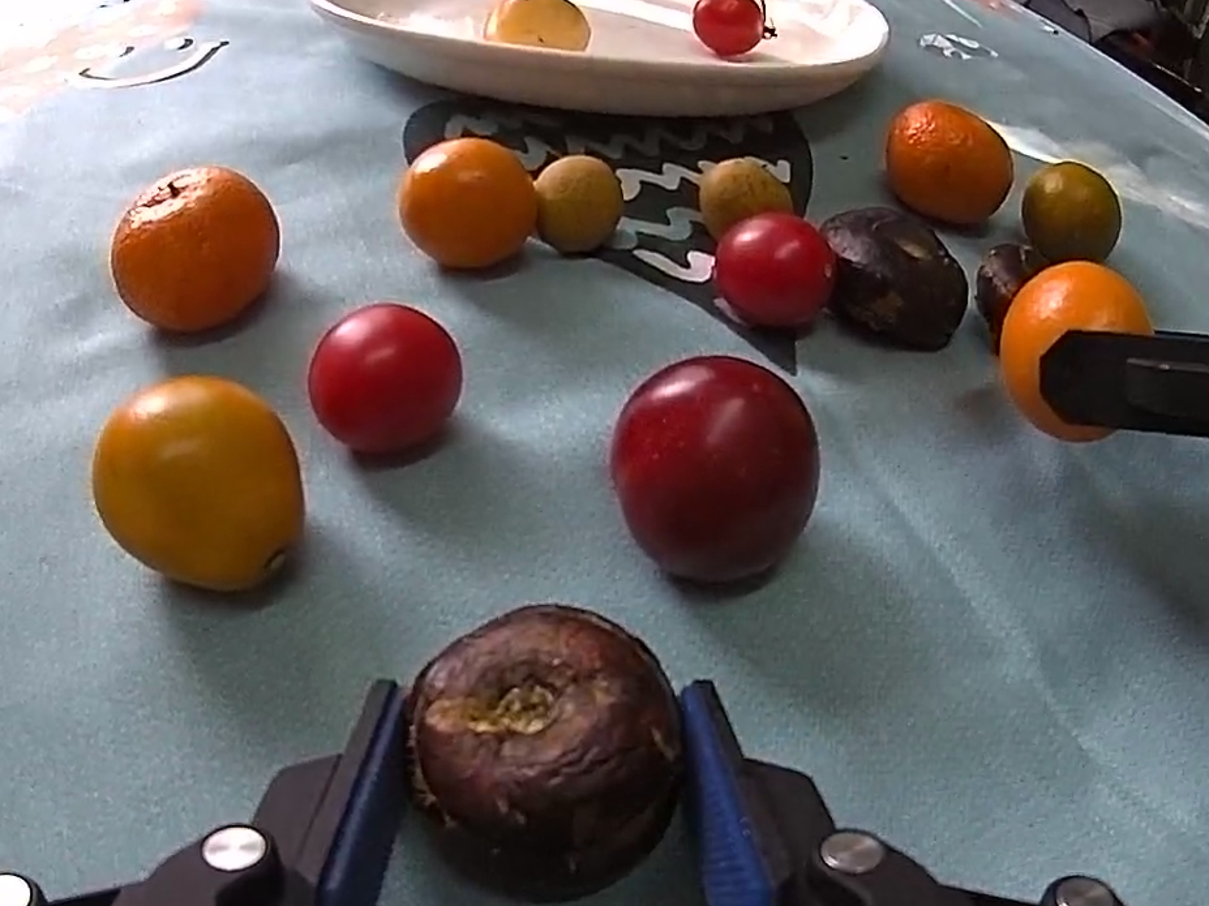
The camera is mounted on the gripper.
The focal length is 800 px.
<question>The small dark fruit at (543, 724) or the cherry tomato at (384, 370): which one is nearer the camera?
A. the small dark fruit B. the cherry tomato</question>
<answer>A</answer>
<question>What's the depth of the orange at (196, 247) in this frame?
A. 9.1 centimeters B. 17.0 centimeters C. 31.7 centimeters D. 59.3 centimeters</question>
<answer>B</answer>
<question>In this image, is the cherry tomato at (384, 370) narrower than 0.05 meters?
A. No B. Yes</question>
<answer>B</answer>
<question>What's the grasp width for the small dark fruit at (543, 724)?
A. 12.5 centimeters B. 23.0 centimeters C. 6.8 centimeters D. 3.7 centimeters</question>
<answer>D</answer>
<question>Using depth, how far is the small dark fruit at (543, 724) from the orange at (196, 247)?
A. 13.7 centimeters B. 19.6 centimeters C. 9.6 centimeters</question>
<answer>A</answer>
